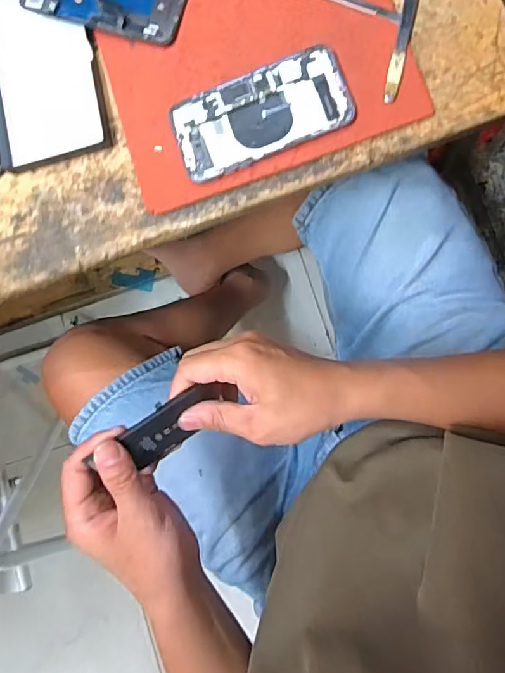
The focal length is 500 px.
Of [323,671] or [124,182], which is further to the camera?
[124,182]

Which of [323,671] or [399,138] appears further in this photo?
[399,138]

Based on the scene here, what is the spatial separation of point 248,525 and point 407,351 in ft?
0.807

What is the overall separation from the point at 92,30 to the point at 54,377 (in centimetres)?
37.4

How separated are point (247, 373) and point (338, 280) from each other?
0.782ft

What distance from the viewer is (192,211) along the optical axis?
42.9 centimetres

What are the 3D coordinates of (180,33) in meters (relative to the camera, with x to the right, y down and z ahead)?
(-0.063, -0.267, 0.420)

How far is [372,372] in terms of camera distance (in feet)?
1.197

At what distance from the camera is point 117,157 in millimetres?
441

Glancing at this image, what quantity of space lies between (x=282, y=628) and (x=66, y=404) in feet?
1.164

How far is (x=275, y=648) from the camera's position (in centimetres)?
37.0

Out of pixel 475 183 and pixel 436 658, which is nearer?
pixel 436 658

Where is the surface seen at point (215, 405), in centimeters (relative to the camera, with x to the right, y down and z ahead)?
(-2.7, 5.0, 37.6)

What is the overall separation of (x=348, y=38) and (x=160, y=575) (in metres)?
0.435

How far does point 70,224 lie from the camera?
0.449m

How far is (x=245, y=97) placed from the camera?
0.408m

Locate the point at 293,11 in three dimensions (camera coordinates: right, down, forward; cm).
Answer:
(3.4, -27.7, 40.1)

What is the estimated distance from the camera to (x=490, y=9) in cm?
37.3

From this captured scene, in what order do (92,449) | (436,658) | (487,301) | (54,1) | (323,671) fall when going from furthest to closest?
(487,301) > (54,1) > (92,449) > (323,671) > (436,658)

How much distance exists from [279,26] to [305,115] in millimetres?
84

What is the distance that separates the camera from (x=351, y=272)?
20.61 inches

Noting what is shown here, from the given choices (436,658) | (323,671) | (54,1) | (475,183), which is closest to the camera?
(436,658)

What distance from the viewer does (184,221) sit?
1.415ft
